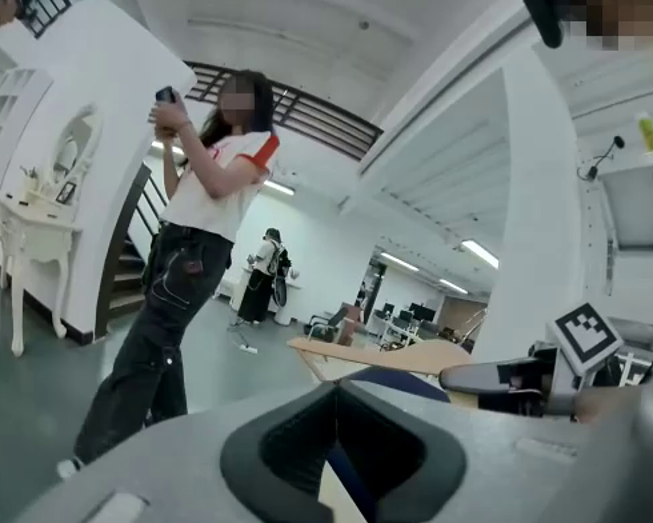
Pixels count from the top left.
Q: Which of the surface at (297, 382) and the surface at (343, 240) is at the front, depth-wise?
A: The surface at (297, 382)
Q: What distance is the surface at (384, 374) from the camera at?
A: Approximately 1.5 feet
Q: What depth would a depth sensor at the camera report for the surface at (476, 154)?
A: Approximately 5.1 feet
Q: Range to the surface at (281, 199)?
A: Approximately 12.6 feet
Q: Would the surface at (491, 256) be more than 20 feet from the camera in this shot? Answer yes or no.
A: No
